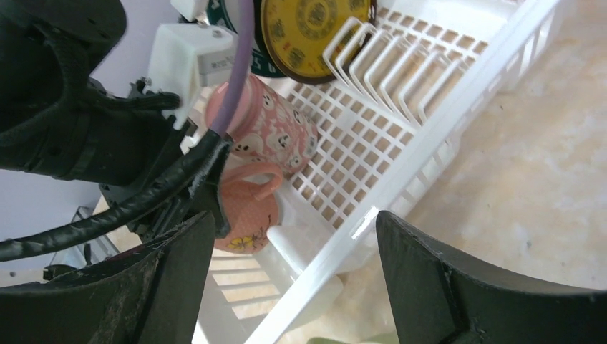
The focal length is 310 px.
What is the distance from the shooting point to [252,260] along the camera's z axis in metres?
0.363

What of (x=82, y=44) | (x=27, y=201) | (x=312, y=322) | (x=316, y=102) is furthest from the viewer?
(x=27, y=201)

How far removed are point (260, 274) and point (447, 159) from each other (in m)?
0.233

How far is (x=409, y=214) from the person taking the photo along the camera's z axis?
0.323m

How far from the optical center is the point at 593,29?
28.2 cm

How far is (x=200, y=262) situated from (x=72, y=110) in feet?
0.389

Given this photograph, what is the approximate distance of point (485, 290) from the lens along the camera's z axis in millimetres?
62

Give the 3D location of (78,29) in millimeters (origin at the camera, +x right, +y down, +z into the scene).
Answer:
(-89, -57, 120)

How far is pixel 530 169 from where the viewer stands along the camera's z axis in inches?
10.94

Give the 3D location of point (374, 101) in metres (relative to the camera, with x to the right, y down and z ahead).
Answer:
(0.082, -0.084, 0.359)

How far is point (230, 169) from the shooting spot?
1.002 feet

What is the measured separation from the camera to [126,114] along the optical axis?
195 millimetres

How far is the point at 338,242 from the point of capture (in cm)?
19.9

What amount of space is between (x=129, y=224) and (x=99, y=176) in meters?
0.041

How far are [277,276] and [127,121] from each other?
23.6cm

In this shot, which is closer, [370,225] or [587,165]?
[370,225]

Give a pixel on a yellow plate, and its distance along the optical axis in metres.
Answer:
(316, 24), 0.358 metres

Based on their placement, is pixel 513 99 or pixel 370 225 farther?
pixel 513 99
